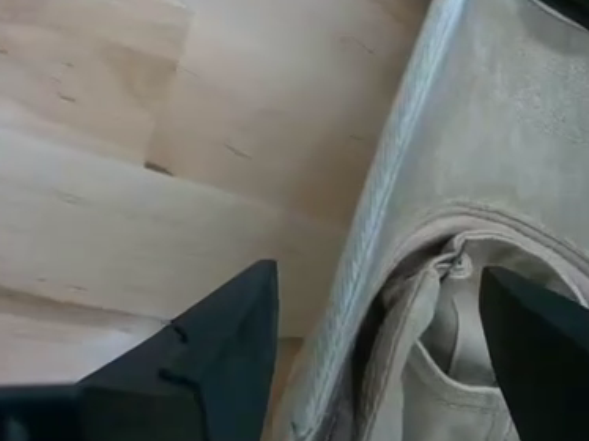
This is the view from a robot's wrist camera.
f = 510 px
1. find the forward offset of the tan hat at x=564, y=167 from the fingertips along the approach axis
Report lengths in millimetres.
68 millimetres
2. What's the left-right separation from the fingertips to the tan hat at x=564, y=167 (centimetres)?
Right: 6.5 centimetres
